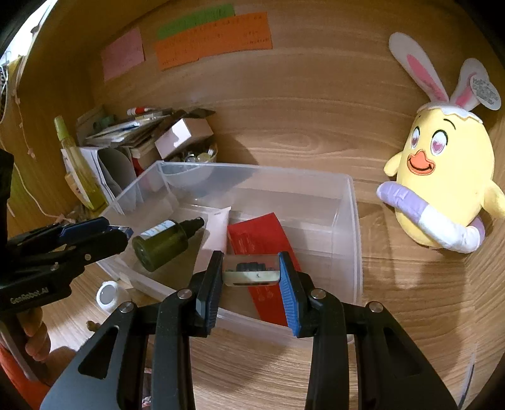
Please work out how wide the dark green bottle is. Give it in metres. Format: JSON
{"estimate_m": 0.041}
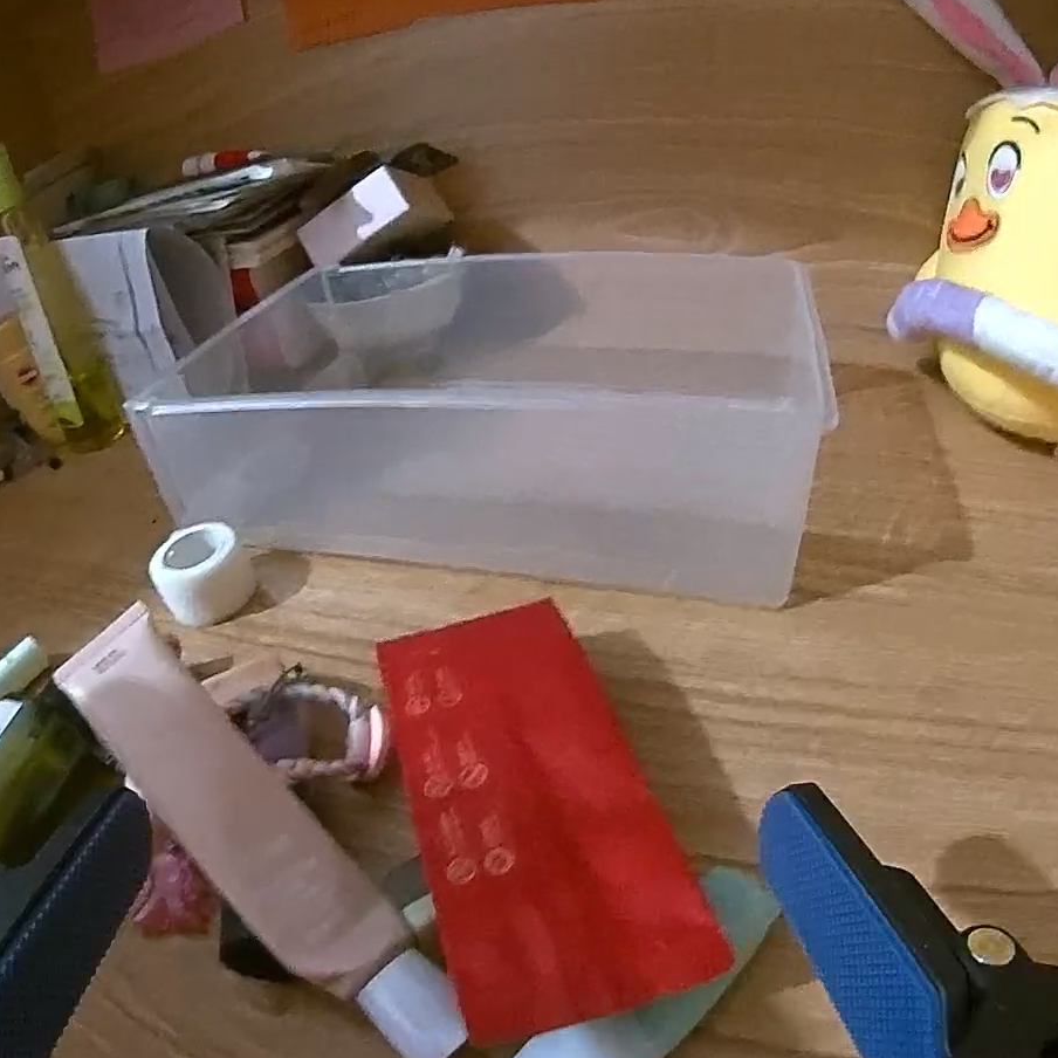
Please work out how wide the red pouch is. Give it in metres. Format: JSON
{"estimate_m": 0.054}
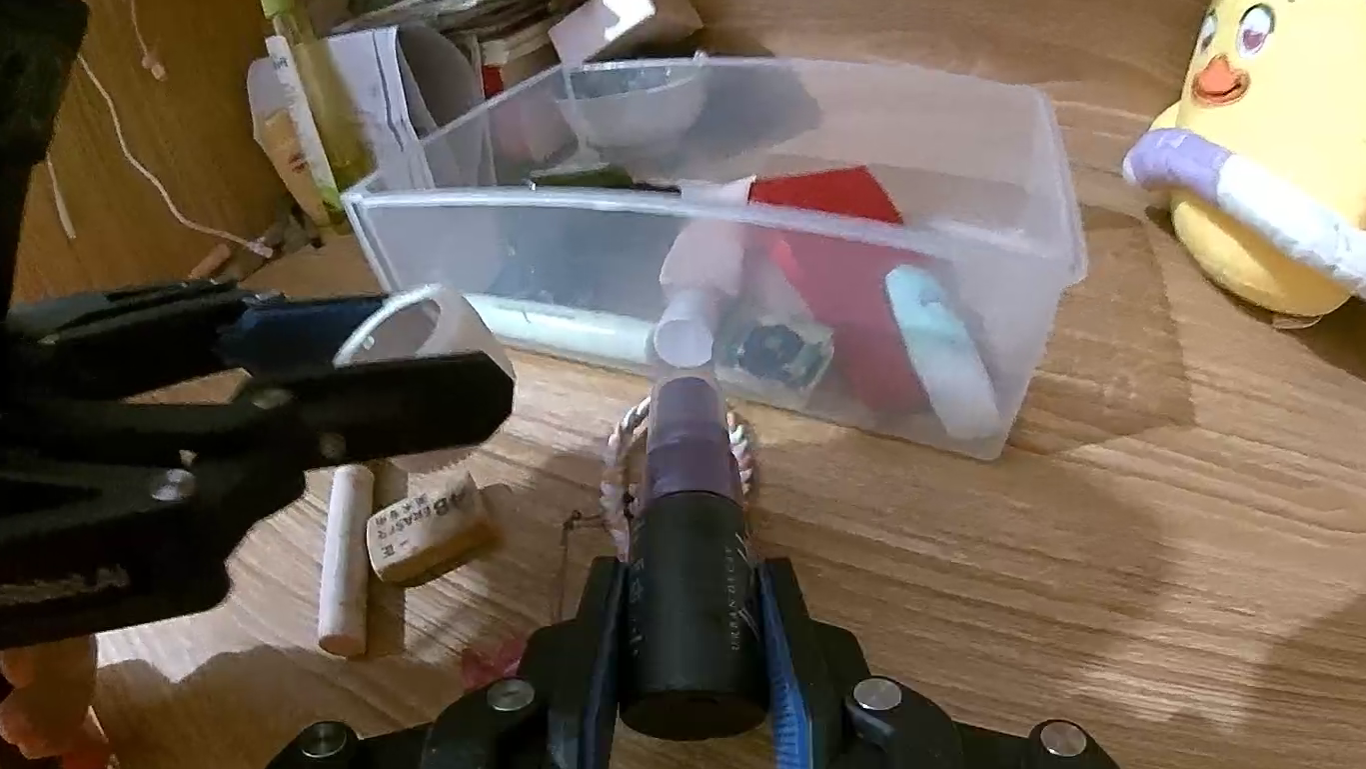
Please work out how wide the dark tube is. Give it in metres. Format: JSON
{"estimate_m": 0.024}
